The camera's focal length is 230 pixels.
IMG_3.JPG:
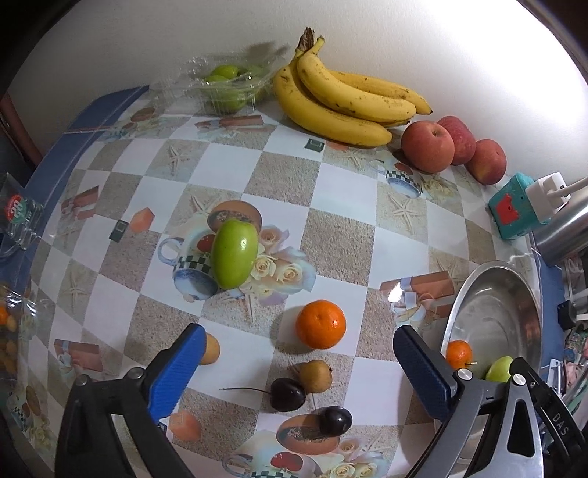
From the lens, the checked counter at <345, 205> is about 21.7 centimetres away.
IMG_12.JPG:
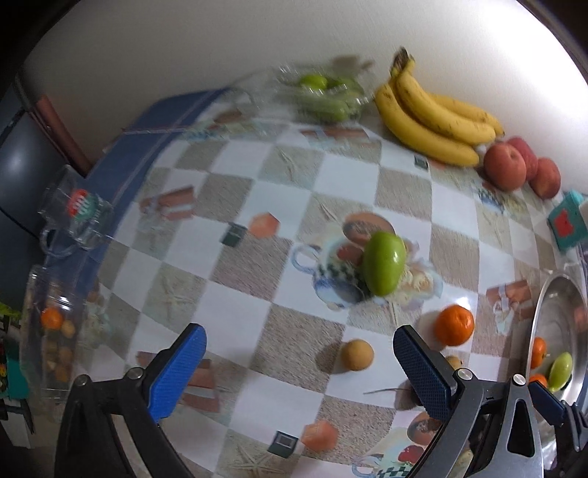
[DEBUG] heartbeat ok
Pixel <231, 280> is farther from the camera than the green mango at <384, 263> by 3.8 centimetres.
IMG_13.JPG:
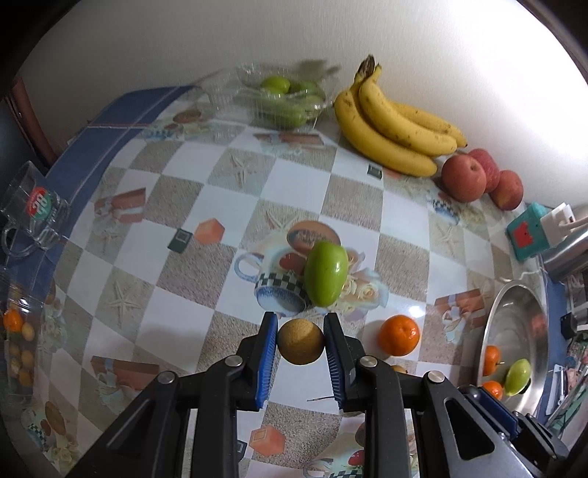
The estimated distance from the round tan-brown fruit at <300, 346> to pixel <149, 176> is 26.8 centimetres.
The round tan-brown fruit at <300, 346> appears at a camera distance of 10.6 centimetres.
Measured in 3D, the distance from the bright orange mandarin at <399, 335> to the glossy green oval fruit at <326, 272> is 8.1 centimetres.
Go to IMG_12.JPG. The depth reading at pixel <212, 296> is 19.9 centimetres.
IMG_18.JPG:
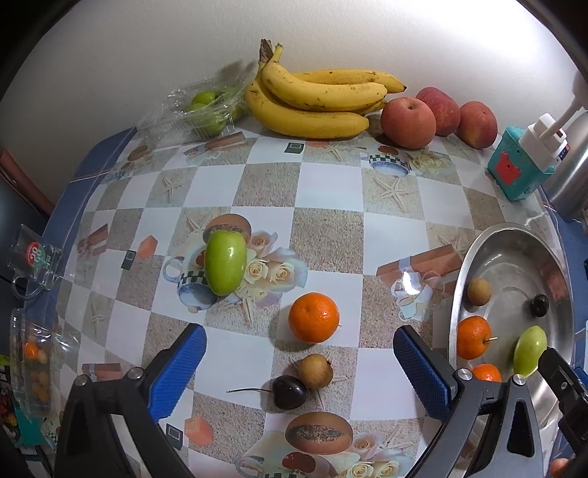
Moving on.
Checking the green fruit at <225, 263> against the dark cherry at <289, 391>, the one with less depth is the dark cherry.
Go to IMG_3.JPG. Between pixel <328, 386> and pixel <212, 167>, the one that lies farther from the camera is pixel <212, 167>.
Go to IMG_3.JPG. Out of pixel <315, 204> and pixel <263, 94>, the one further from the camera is pixel <263, 94>.
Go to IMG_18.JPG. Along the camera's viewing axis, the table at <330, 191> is 22.0 centimetres out.
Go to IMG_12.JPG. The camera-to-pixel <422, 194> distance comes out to 22.1 centimetres.
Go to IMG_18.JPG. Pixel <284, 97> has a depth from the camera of 22.7 centimetres.
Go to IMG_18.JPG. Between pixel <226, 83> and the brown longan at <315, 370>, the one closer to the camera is the brown longan at <315, 370>.
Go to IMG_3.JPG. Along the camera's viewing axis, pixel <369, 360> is 17.2 centimetres out.
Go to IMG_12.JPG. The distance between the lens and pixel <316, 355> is 17.3 centimetres.
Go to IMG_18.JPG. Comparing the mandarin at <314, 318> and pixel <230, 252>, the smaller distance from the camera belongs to the mandarin at <314, 318>.
